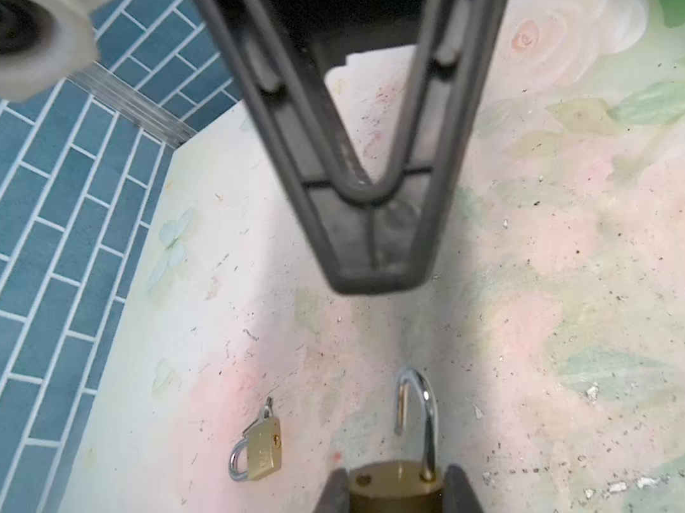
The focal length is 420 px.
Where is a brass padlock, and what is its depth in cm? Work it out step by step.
Position in the image: (395, 488)
Opposite edges: (350, 472), (437, 472)
Size in the image = 437 - 350 = 87 px
Physical size ≈ 1.8 cm
Distance = focal length × physical size / size in the image = 420 × 1.8 / 87 = 8.7 cm
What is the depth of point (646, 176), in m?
0.243
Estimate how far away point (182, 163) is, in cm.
69.9
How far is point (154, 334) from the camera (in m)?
0.513
